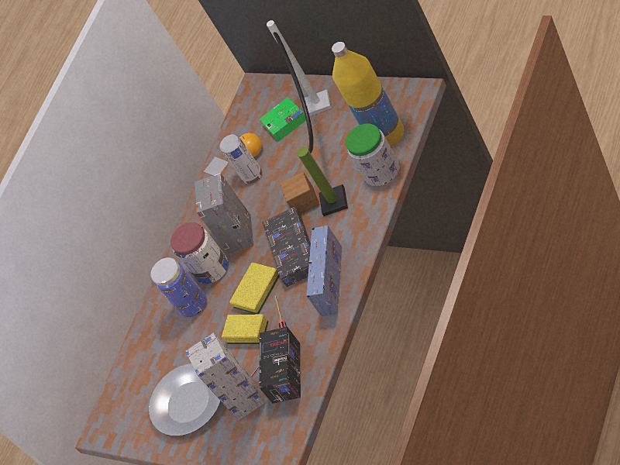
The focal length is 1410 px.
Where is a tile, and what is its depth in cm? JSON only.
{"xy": [216, 166], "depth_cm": 342.2}
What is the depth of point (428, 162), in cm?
365.9
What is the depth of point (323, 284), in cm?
297.9
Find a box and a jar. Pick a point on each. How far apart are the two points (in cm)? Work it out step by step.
Box: pixel (280, 365), depth ≈ 292.0 cm
Jar: pixel (199, 253), depth ≈ 312.8 cm
Offset in the image plane ≈ 29.5 cm
Depth offset = 312.8 - 292.0 = 20.8 cm
Total distance = sqrt(offset in the image plane^2 + depth offset^2) = sqrt(29.5^2 + 20.8^2) = 36.1 cm
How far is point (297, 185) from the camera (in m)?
3.202
